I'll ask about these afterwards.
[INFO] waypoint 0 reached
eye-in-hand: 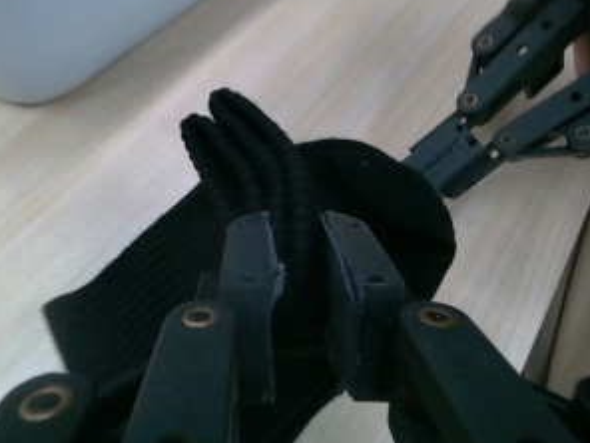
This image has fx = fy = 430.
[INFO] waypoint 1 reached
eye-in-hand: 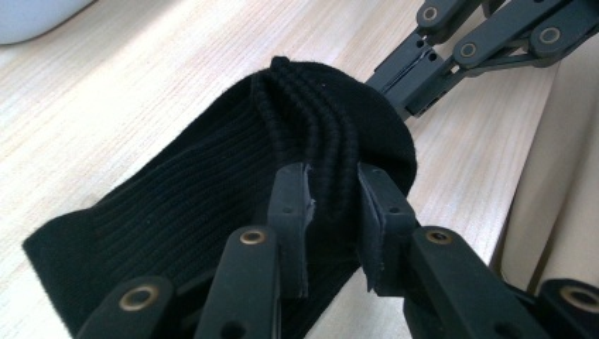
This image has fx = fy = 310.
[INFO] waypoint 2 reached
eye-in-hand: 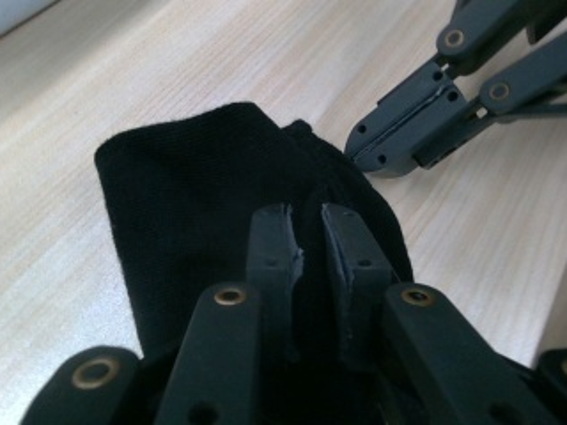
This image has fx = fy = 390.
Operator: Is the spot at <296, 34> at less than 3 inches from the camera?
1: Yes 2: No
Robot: 2: No
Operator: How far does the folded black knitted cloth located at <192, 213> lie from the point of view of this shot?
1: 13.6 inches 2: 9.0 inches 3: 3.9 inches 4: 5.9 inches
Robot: 3: 3.9 inches
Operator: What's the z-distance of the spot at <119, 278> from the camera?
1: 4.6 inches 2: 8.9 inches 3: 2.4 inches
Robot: 1: 4.6 inches
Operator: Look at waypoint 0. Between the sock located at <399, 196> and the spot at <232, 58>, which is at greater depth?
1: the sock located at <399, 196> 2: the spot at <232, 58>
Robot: 2: the spot at <232, 58>
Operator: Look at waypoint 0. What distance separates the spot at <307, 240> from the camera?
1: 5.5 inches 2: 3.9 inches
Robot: 2: 3.9 inches
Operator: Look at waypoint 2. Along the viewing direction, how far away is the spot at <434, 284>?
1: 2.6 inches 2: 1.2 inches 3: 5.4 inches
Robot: 3: 5.4 inches
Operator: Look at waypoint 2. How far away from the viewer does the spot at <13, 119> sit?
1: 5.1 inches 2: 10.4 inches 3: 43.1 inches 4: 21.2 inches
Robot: 1: 5.1 inches
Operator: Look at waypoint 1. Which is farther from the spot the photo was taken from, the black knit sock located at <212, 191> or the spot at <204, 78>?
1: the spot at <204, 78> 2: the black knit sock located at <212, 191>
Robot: 1: the spot at <204, 78>
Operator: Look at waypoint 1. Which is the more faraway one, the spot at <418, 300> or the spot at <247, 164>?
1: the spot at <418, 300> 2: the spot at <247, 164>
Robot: 2: the spot at <247, 164>
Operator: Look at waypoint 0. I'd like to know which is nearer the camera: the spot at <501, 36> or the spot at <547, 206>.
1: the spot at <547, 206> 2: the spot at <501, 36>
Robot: 2: the spot at <501, 36>
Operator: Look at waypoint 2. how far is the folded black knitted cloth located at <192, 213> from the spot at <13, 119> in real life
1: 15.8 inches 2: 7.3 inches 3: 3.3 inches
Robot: 3: 3.3 inches
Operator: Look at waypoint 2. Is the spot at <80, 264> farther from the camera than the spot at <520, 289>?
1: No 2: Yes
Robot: 1: No
